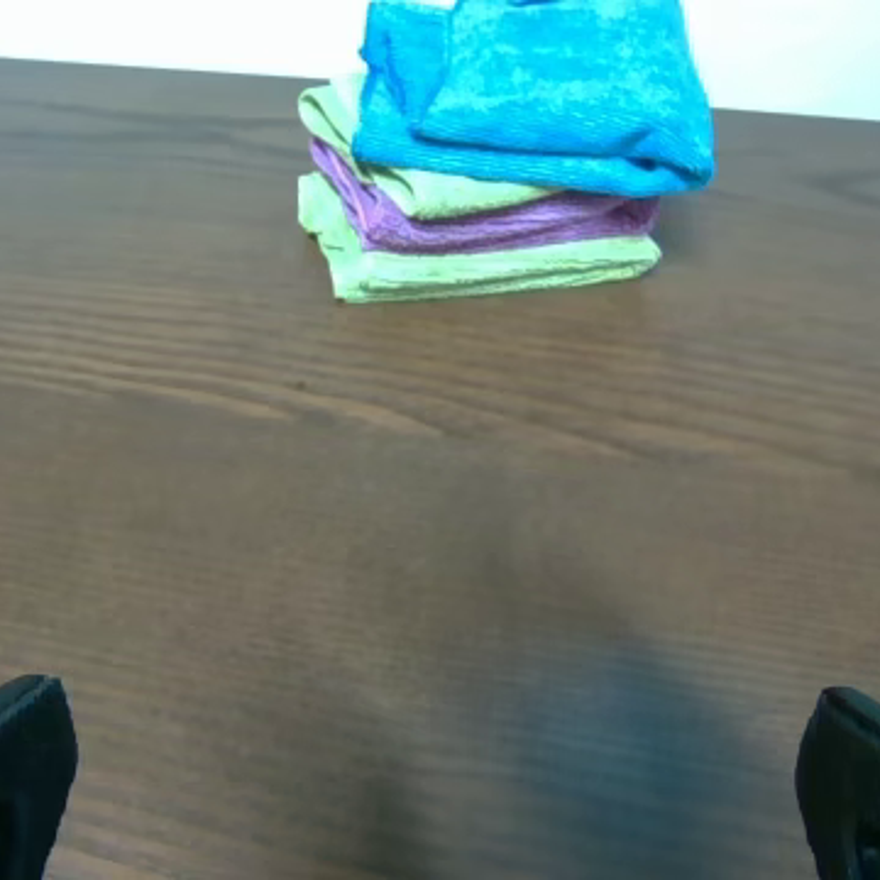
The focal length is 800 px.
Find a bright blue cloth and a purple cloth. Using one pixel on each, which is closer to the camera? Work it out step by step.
Bright blue cloth: at (526, 89), depth ≈ 32.6 cm
Purple cloth: at (568, 216), depth ≈ 35.9 cm
Compare the depths: 32.6 < 35.9
Closer to the camera: bright blue cloth
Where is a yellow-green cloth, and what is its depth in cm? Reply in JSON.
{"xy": [438, 196], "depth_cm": 33.2}
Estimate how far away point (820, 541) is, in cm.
28.2
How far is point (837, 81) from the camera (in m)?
0.550
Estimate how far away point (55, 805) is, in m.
0.093
